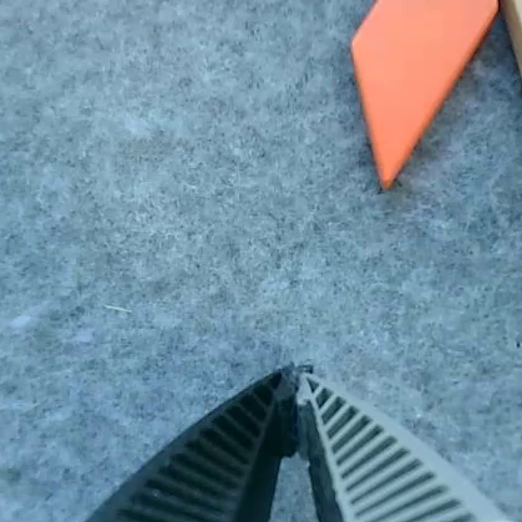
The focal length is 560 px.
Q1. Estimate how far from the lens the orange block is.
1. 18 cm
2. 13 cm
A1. 2.

